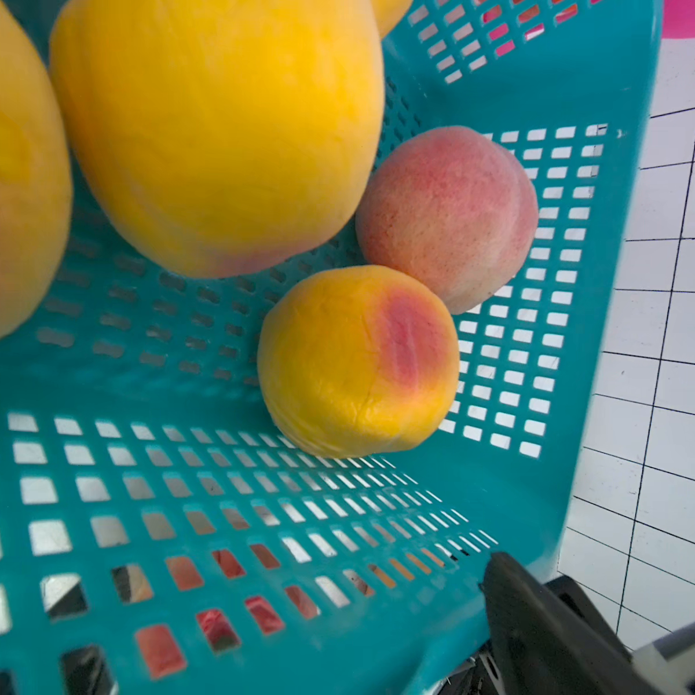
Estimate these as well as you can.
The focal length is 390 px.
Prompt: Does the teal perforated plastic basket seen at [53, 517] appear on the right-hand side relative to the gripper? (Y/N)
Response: N

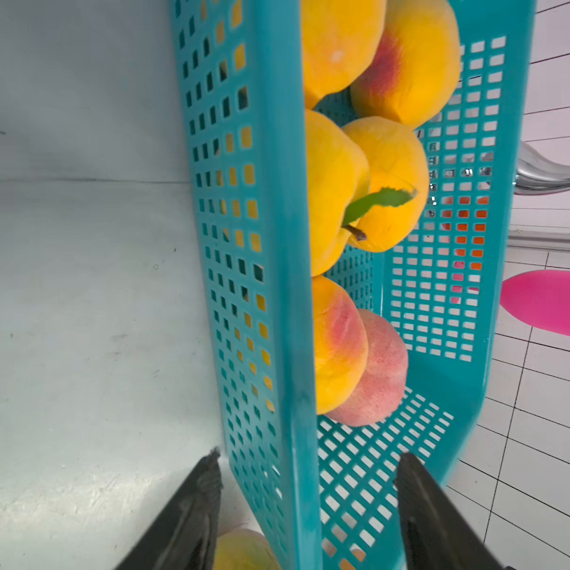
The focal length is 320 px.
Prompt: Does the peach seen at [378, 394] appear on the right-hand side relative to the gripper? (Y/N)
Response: Y

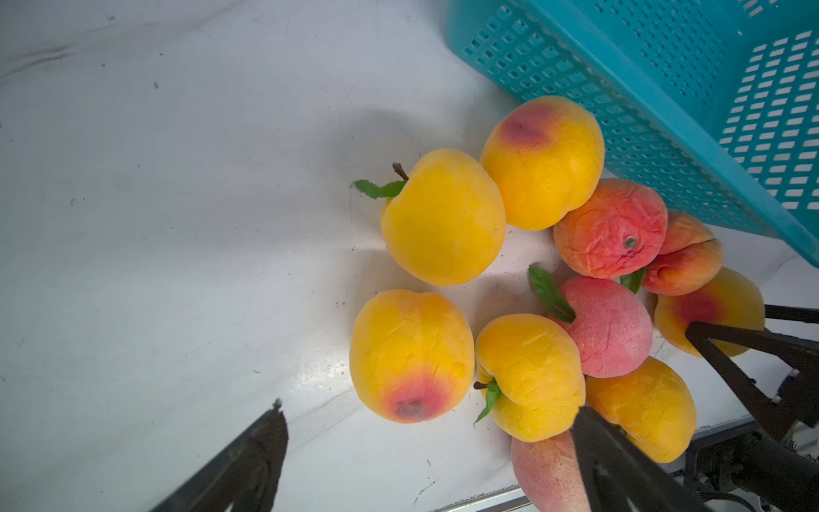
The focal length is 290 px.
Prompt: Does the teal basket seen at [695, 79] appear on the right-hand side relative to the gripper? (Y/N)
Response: Y

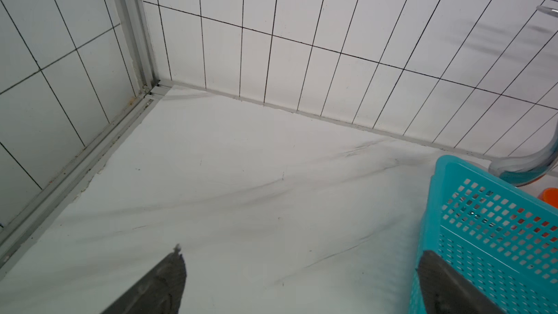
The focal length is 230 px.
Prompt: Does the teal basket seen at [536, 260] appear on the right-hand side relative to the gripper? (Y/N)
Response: Y

